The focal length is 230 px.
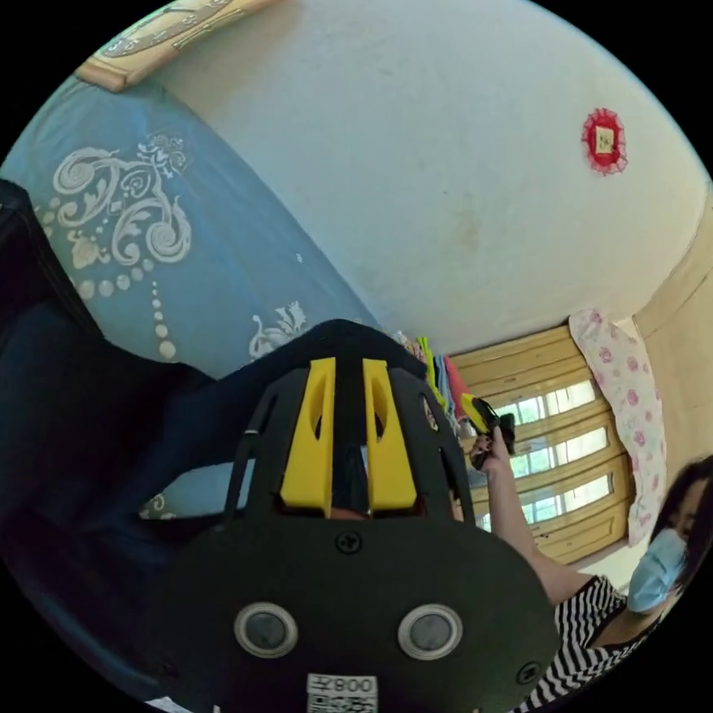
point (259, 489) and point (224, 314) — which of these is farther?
point (224, 314)

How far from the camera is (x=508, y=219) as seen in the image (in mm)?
543

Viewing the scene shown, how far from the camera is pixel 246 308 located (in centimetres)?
30.1

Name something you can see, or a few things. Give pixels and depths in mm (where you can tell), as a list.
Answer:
- dark blue jeans [62, 397]
- blue bedspread [224, 242]: 280 mm

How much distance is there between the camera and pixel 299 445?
0.074 meters

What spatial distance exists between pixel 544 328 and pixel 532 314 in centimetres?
34.9

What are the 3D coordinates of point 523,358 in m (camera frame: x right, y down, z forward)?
(1.113, 0.002, 1.285)

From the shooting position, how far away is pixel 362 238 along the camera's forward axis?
60.7 cm

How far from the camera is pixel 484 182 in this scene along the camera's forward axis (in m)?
0.440

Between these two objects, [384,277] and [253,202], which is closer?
[253,202]

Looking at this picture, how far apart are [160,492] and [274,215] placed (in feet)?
1.658

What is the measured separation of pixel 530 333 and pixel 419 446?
174.0cm

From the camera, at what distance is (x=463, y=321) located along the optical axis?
112.1 cm

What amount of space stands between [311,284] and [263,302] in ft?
0.617

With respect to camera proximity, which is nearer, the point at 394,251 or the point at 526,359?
the point at 394,251

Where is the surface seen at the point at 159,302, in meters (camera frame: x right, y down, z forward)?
(-0.201, -0.058, 0.178)

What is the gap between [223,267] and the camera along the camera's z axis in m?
0.272

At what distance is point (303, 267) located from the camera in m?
0.486
